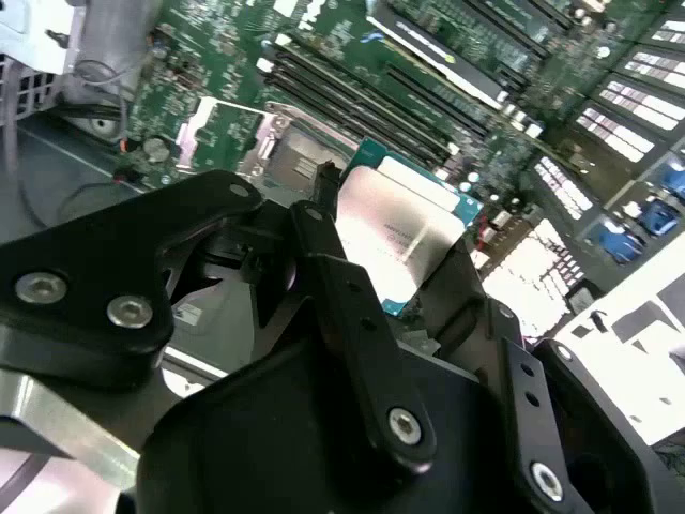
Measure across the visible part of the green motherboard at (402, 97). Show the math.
Real size ≈ 33.1 cm
Opposite edges: (137, 97), (587, 97)
Size in the image = 587 - 137 = 450 px
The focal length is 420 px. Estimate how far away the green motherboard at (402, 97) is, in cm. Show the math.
Distance from the camera = focal length * real size / size in the image = 420 * 33.1 / 450 = 30.9 cm
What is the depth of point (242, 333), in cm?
29.4
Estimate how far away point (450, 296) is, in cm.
13.4
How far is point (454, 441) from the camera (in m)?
0.074
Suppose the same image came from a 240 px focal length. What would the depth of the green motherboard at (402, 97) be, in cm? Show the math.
Distance from the camera = focal length * real size / size in the image = 240 * 33.1 / 450 = 17.7 cm
